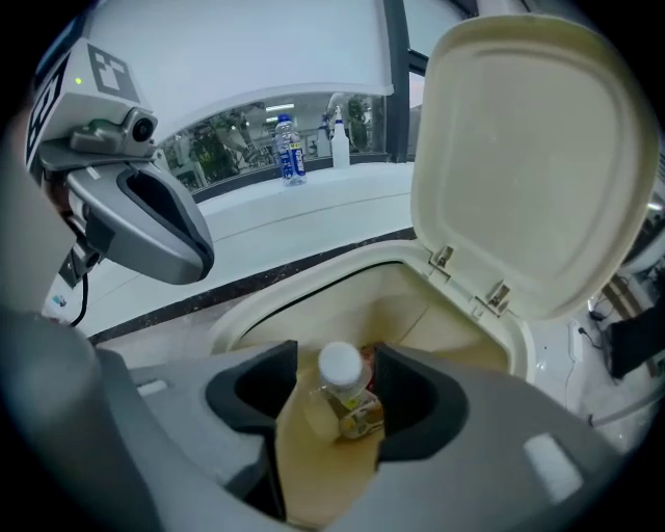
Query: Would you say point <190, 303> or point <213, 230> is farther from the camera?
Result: point <190, 303>
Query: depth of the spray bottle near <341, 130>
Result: 59.3 centimeters
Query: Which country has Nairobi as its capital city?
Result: Kenya
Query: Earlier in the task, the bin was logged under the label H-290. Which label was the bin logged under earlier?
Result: H-290
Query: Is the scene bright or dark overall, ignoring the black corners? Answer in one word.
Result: Bright
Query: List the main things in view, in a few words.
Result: Grippers, bottles, open bin, white ledge, window
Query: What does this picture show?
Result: A robot gripper holds a bottle with a white cap over an open cream-colored bin, with another robot arm to the left and bottles on a white ledge behind.
